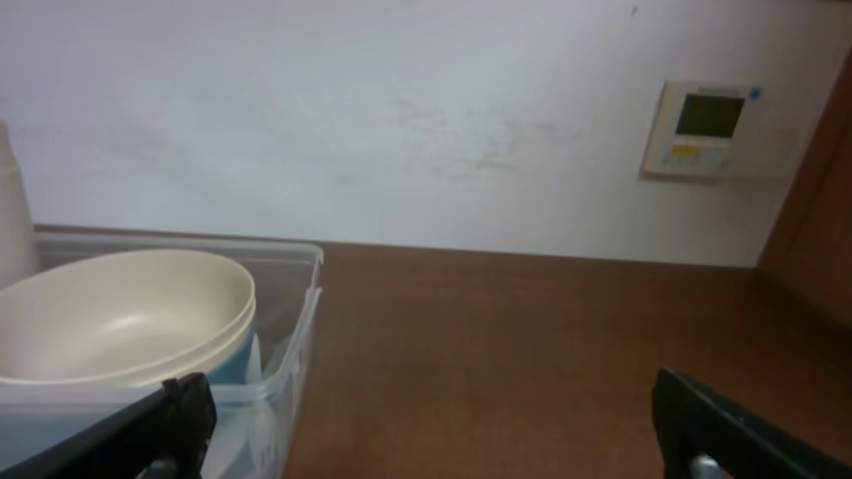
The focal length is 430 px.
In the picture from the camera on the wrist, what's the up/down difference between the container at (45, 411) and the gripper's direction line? Jog 99 mm down.
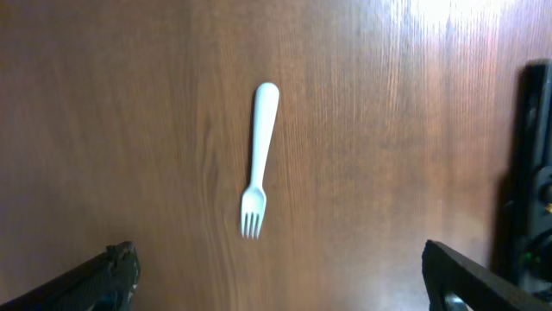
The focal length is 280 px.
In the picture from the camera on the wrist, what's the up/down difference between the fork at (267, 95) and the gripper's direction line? Jog 11 mm up.
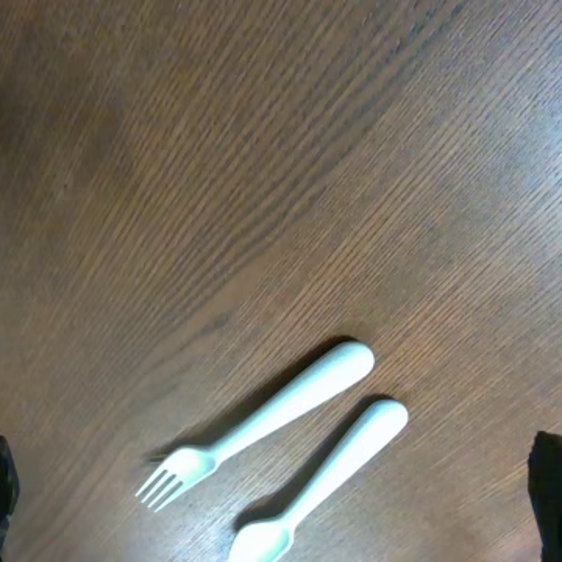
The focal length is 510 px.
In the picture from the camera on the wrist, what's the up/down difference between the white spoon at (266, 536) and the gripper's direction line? Jog 197 mm down.
